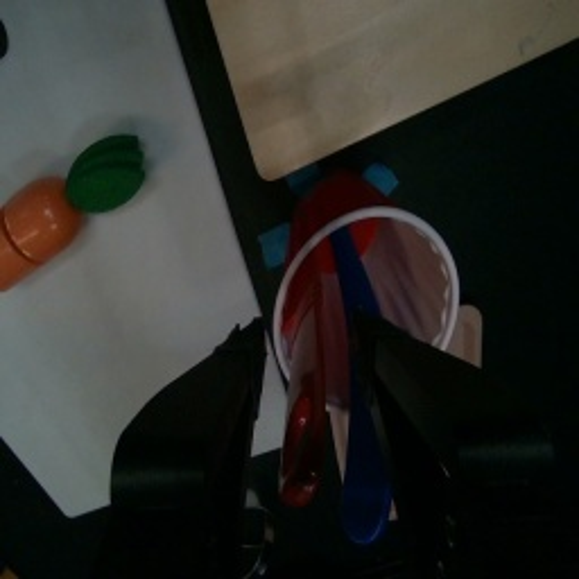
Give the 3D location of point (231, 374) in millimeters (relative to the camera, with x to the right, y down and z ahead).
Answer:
(-16, 18, 98)

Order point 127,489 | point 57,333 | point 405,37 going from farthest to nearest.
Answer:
1. point 57,333
2. point 405,37
3. point 127,489

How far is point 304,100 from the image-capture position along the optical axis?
0.145 metres

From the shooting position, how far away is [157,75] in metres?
0.235

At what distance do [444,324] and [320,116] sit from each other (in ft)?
0.366

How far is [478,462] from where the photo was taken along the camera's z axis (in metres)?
0.070

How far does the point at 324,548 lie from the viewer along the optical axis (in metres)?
0.456

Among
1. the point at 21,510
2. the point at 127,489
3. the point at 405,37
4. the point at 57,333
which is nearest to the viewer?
the point at 127,489

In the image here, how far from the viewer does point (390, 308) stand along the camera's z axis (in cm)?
23.9

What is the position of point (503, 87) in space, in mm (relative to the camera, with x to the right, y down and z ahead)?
(155, -110, 253)

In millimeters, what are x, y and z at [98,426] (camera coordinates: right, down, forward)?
(-185, 100, 343)

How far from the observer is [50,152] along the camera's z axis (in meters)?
0.248

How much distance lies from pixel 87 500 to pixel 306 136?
1.296ft

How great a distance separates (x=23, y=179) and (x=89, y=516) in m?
0.292

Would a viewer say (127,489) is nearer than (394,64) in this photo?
Yes

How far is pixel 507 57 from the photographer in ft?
0.470

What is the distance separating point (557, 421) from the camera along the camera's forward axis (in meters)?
0.384

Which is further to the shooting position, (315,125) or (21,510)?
(21,510)

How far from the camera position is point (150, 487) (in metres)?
0.071

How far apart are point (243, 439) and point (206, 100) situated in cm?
19.2

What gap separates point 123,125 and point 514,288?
337 mm

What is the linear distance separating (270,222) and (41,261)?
0.163 meters

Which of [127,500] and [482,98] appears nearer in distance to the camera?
[127,500]
